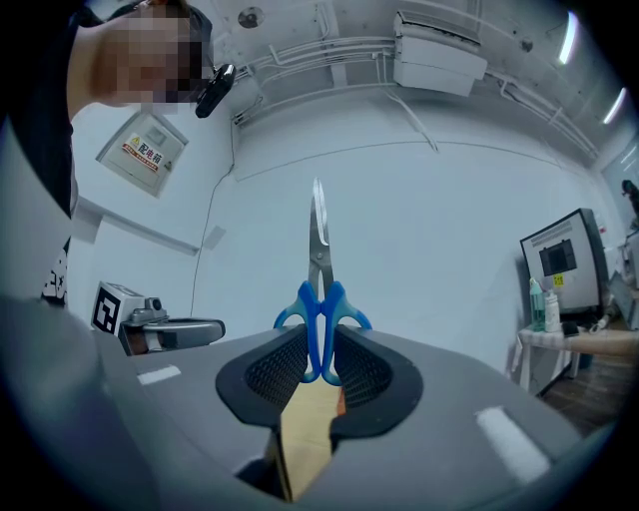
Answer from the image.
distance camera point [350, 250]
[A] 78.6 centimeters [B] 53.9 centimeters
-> A
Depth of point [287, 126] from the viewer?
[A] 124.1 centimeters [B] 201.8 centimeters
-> A
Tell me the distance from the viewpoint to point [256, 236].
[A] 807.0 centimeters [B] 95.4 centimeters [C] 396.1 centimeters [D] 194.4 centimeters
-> B
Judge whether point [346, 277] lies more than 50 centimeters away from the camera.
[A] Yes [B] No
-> A
